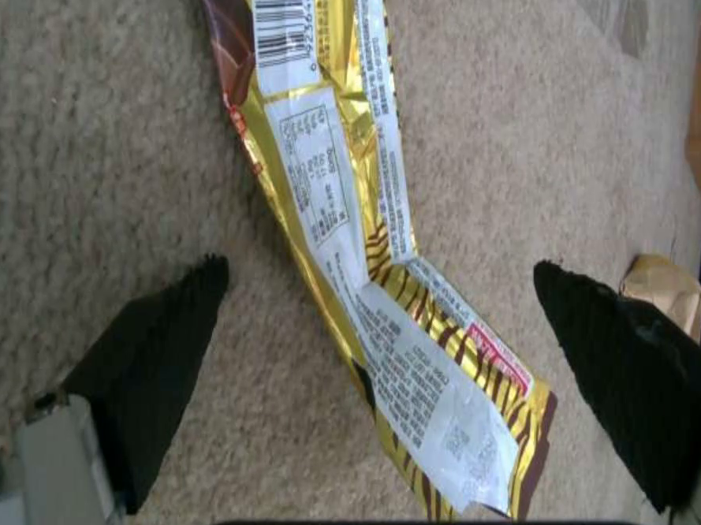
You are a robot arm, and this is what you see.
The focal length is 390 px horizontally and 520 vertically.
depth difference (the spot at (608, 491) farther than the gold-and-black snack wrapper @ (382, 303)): 348 mm
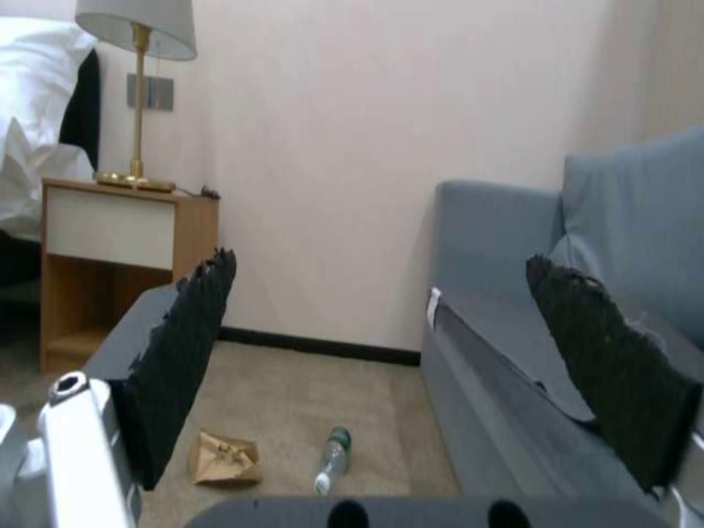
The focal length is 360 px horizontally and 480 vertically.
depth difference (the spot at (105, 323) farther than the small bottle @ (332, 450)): 413 mm
